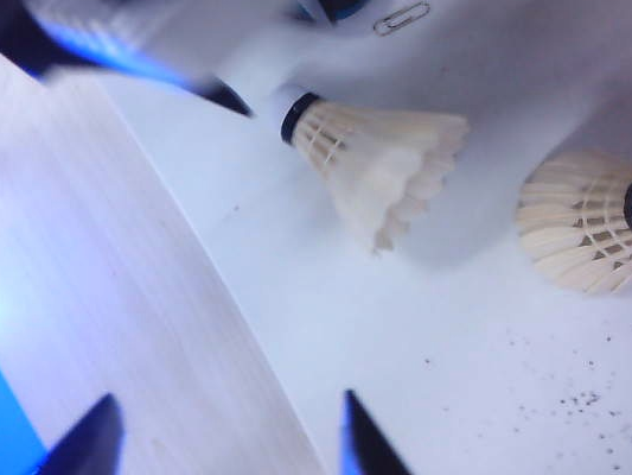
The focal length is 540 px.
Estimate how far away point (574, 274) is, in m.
0.228
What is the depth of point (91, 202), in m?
0.330
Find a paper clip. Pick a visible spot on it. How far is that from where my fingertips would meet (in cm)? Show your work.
Where the fingertips would meet: pixel (235, 398), depth: about 9.6 cm
Paper clip: pixel (402, 18), depth: about 26.6 cm
Forward = object depth - fingertip depth = 26.6 - 9.6 = 17.0 cm
Right of the fingertips: about 6.6 cm
Down from the fingertips: about -12.0 cm
Straight-line distance = sqrt(forward^2 + right^2 + down^2) = sqrt(17.0^2 + 6.6^2 + (-12.0)^2) = 21.8 cm
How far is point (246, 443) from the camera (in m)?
0.303
